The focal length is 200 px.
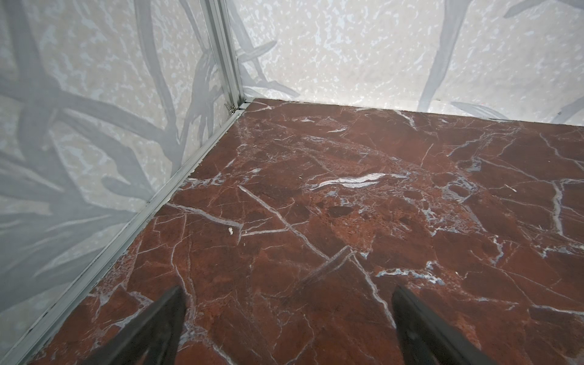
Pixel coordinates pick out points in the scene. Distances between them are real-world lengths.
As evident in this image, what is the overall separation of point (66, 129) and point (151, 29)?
0.555 feet

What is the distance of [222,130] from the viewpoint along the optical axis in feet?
1.225

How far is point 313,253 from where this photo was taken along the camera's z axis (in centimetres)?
20.0

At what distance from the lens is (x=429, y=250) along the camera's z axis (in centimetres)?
19.5

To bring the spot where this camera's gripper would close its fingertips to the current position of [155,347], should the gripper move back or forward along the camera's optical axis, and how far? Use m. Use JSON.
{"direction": "back", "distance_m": 0.017}

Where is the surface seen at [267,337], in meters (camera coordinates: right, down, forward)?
(-0.018, 0.111, 0.157)

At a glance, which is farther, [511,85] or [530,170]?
[511,85]

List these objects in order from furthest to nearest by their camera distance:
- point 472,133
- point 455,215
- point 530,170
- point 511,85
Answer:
point 511,85 → point 472,133 → point 530,170 → point 455,215

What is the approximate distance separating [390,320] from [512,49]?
412 mm

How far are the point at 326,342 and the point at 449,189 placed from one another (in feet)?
0.693

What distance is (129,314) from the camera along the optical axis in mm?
173

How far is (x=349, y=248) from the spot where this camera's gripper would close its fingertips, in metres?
0.122

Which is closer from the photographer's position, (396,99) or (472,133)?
(472,133)

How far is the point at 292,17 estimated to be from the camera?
14.13 inches

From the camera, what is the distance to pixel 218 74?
429 millimetres

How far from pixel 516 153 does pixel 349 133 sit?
0.221 meters

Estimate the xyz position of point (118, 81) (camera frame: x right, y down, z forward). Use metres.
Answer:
(-0.218, -0.118, 0.258)

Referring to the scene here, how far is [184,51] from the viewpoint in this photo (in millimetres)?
343

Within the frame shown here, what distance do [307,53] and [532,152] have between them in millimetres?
370

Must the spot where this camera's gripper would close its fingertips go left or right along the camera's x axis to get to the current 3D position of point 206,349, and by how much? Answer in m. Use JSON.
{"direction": "left", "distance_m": 0.063}

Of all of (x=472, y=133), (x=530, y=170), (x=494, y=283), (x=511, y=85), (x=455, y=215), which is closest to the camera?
(x=494, y=283)

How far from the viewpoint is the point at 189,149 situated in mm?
389

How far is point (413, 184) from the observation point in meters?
0.251

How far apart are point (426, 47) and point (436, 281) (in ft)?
1.115

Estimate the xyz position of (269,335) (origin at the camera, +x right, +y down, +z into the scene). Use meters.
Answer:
(-0.017, 0.111, 0.157)

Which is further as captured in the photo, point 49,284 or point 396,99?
point 396,99

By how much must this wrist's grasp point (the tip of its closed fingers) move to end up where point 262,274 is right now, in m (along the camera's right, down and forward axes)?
(-0.026, 0.029, 0.095)
